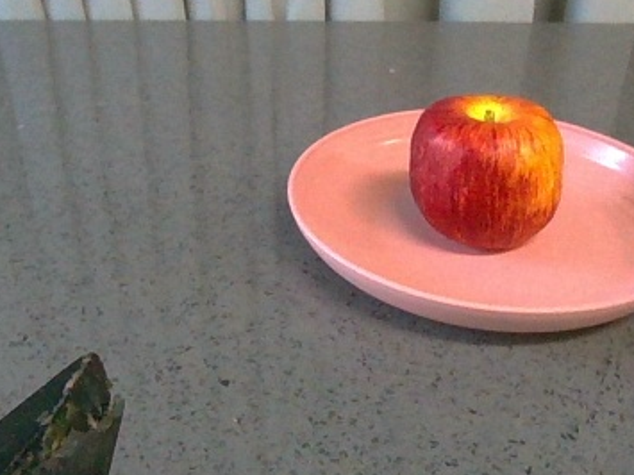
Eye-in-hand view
(1) which closer to fingertip, the apple or the plate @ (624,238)
Solution: apple
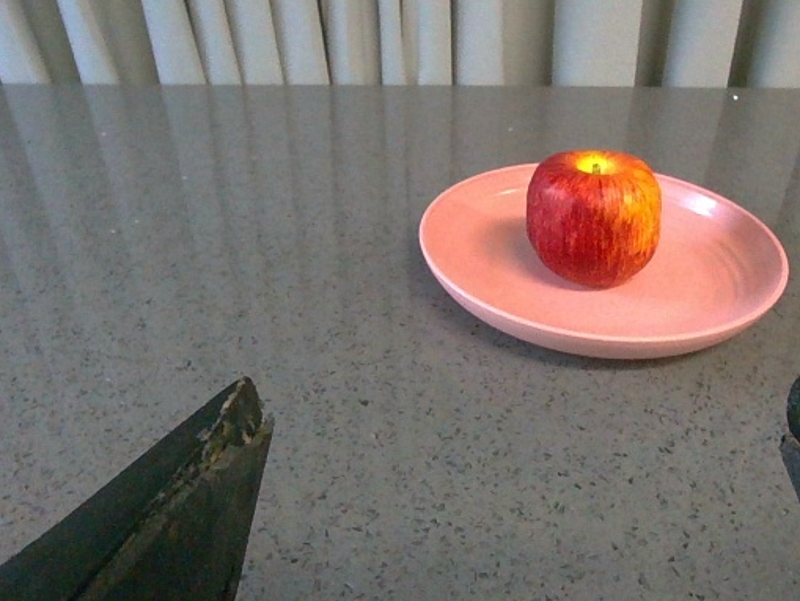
(2) which closer to fingertip, the apple or the plate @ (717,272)
Solution: apple
